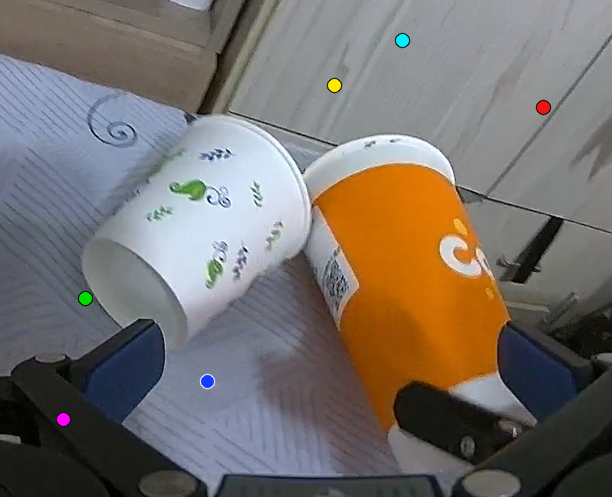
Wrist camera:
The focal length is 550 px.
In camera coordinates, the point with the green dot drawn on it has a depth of 21 cm.
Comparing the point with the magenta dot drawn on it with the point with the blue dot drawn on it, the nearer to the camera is the point with the magenta dot drawn on it.
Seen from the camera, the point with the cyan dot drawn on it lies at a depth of 54 cm.
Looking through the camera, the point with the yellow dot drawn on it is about 57 cm away.
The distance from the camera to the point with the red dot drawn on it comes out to 62 cm.
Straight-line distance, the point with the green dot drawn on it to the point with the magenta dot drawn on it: 14 cm.
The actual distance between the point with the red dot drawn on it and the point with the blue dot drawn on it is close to 58 cm.
